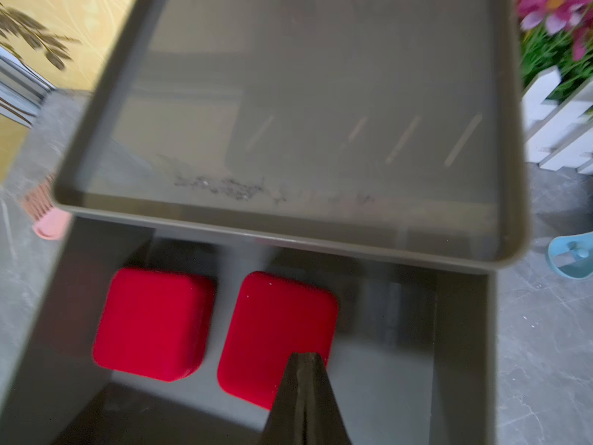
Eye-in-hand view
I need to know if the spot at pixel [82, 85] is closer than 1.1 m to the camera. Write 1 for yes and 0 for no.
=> 1
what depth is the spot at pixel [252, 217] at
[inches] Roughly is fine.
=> 4 in
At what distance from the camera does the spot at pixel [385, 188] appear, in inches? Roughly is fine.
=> 4 in
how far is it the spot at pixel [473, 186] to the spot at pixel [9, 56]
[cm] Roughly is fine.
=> 73 cm
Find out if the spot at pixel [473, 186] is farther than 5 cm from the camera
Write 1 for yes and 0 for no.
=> 1
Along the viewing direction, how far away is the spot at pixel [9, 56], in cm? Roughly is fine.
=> 46 cm
